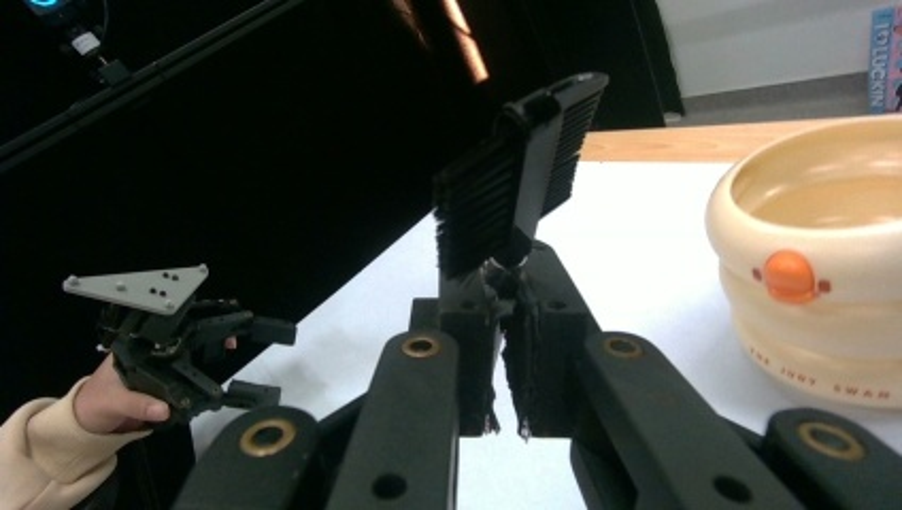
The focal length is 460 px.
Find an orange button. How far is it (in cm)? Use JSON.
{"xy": [790, 275], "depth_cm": 16.9}
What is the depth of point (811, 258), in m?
0.165
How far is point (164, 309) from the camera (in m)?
0.333
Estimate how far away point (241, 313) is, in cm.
40.5
